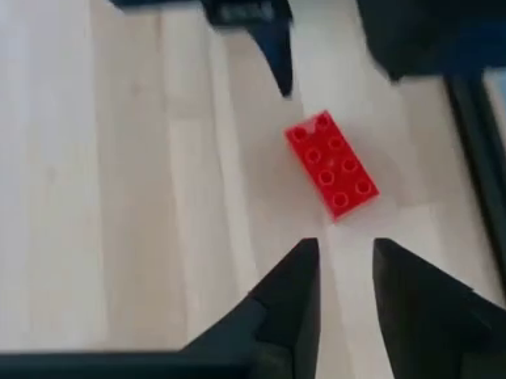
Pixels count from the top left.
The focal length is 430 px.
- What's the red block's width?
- ~1.3in
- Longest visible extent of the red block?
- ~2.6in
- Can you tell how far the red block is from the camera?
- ~10.7in
